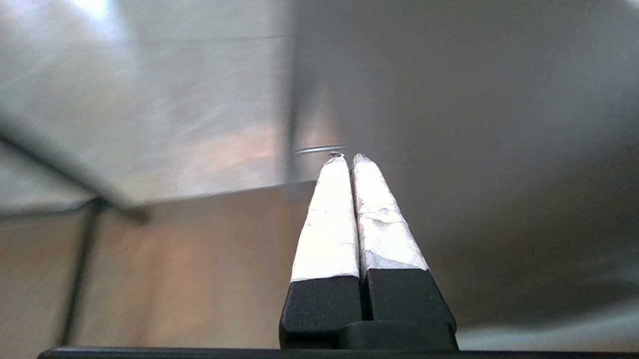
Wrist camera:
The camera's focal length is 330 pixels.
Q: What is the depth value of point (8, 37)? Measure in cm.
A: 105.4 centimeters
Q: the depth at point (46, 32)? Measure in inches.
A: 42.6 inches
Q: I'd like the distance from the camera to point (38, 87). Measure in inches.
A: 37.9 inches
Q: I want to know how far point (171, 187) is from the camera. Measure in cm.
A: 84.9 centimeters
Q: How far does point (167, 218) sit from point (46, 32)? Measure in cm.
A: 86.0 centimeters
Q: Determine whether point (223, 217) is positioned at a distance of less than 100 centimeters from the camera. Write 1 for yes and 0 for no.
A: 1
